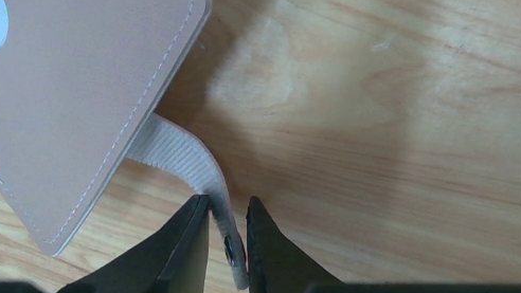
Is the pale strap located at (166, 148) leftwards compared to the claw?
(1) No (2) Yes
2
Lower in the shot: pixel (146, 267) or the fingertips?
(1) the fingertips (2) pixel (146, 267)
2
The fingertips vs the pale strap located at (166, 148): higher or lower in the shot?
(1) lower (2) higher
1
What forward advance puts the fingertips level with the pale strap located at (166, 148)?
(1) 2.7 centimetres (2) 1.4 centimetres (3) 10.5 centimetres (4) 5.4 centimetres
2
